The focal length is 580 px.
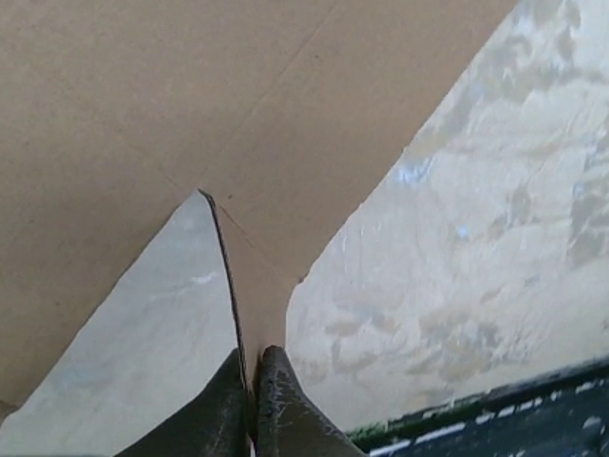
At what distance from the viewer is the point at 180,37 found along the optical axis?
166mm

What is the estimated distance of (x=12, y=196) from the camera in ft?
0.532

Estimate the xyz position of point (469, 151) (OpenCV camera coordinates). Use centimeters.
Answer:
(7.4, -3.5, 26.3)

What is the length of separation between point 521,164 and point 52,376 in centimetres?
22.9

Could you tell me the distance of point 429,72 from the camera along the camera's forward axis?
0.197m

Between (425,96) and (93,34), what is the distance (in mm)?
107

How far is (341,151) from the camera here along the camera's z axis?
7.54 inches

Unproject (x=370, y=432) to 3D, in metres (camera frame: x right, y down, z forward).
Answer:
(0.036, 0.112, 0.309)

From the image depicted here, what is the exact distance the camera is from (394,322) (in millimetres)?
284

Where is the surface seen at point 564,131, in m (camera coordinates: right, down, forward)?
(0.126, -0.047, 0.284)

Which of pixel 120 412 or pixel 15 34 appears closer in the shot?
pixel 15 34

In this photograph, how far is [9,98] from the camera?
6.11 inches

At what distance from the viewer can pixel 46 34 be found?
0.154 m

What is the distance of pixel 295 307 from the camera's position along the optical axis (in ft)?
0.830

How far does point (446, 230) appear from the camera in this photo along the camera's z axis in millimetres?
275

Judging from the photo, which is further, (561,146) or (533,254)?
(533,254)

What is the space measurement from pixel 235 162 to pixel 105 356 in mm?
99

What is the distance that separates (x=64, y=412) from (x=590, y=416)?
0.352 meters

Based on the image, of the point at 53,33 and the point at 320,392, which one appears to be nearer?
the point at 53,33

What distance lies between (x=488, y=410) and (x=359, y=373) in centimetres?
11.1

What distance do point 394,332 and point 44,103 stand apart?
0.636 feet

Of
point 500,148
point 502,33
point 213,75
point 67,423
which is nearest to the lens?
point 213,75

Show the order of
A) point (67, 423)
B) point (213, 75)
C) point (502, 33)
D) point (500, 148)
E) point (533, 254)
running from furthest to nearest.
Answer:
point (533, 254), point (500, 148), point (502, 33), point (67, 423), point (213, 75)
